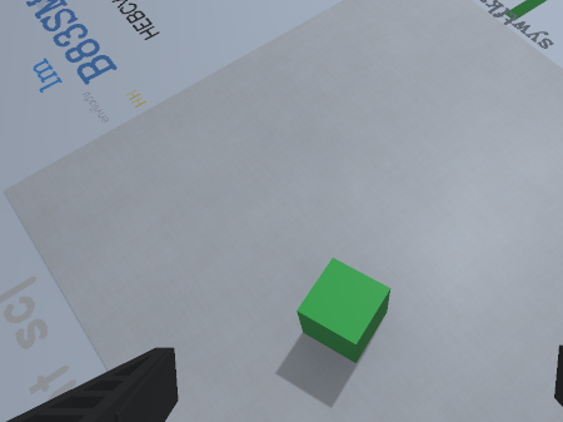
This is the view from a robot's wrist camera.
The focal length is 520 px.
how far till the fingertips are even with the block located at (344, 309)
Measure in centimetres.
8.0
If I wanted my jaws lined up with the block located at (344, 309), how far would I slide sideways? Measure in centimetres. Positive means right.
-0.4
